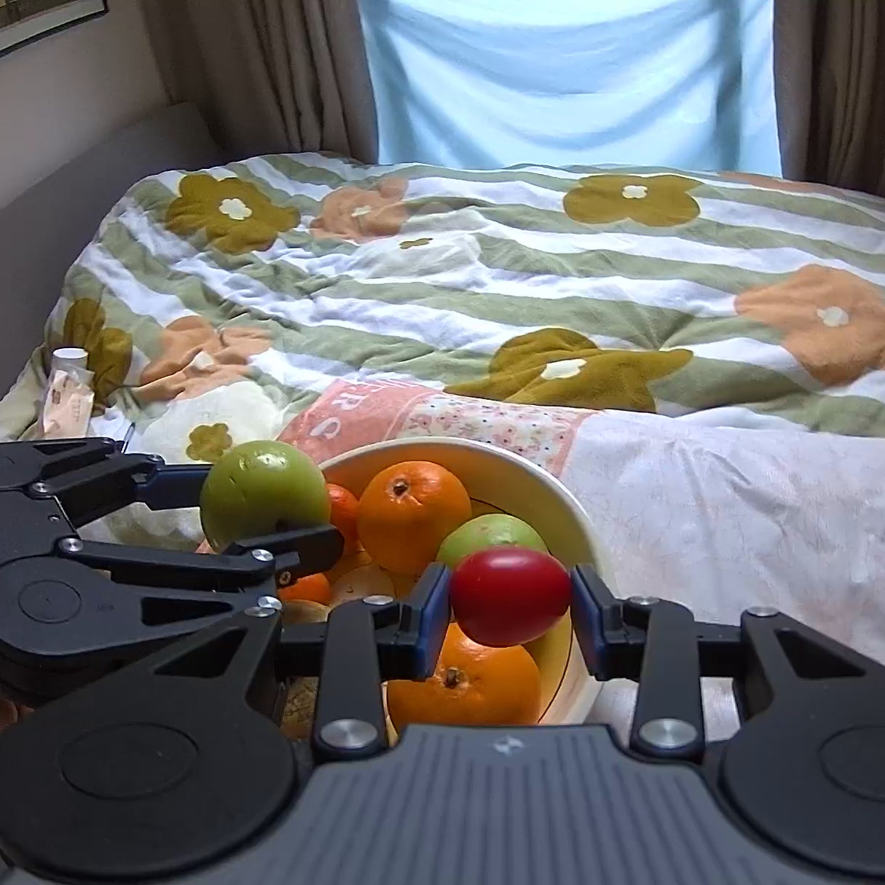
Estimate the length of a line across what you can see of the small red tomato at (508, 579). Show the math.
Physical size ≈ 2.7 cm
Endpoints: (503, 545), (518, 643)
Apparent size = √((518 − 503)² + (643 − 545)²) = 99 px
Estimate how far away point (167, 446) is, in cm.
62.8
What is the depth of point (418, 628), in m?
0.105
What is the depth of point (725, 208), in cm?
87.3
